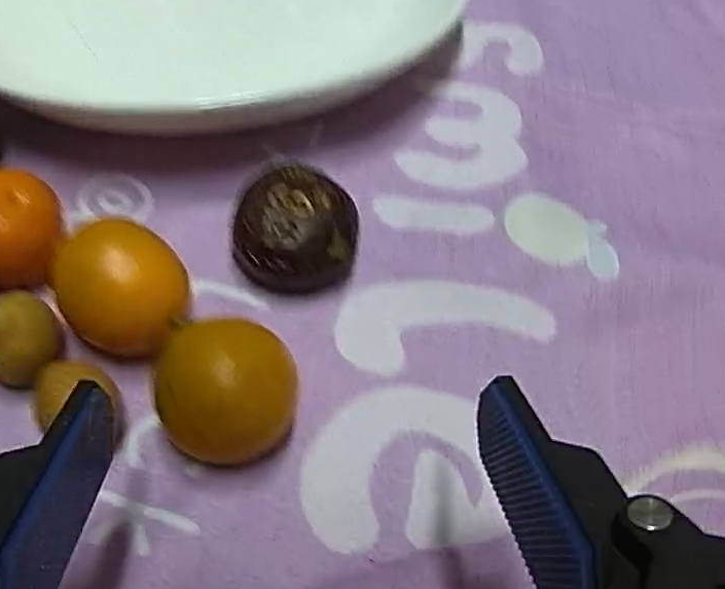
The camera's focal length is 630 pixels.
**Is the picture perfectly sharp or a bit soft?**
A bit soft and blurry

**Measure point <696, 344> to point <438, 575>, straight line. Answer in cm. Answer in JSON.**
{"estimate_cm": 11.5}

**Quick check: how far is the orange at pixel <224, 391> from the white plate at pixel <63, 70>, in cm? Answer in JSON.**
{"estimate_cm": 17.1}

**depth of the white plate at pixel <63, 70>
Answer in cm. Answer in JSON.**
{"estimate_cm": 23.0}

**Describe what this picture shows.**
A gripper with two dark fingers is above a purple cloth with white printed letters, where several small round orange and tan items, a dark brown round object and part of a white dish can be seen.

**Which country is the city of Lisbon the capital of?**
Portugal

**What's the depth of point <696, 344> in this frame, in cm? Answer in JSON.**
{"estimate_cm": 19.1}

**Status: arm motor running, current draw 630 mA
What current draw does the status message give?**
630 mA

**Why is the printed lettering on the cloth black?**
It isn't black; it's white.

